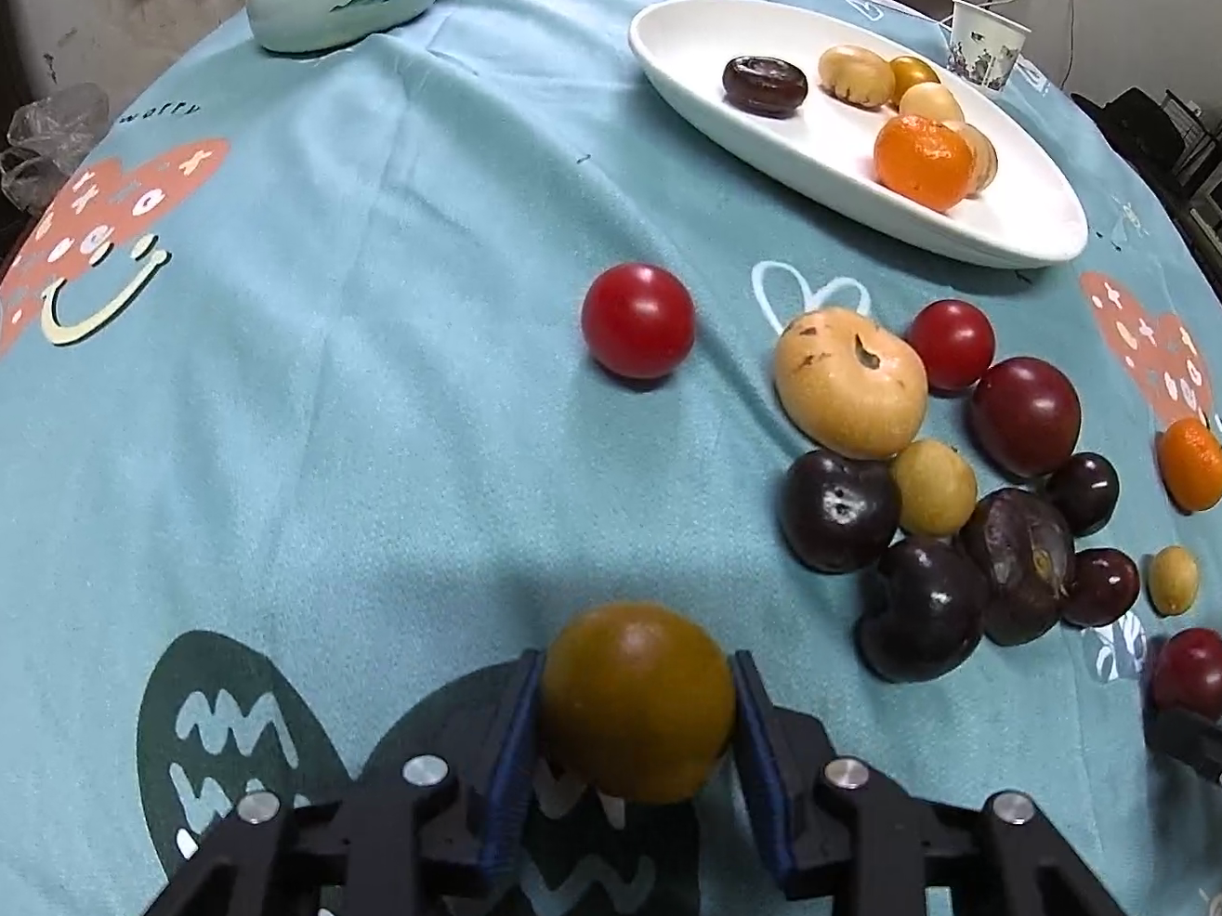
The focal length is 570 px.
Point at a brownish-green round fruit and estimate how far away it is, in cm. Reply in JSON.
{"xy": [636, 686], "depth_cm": 9.5}
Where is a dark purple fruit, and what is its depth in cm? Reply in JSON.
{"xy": [925, 594], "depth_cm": 11.9}
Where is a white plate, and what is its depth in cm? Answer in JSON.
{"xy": [1029, 220], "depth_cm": 21.9}
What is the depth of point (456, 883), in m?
0.063
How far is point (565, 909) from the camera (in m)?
0.101
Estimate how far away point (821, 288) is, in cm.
17.9
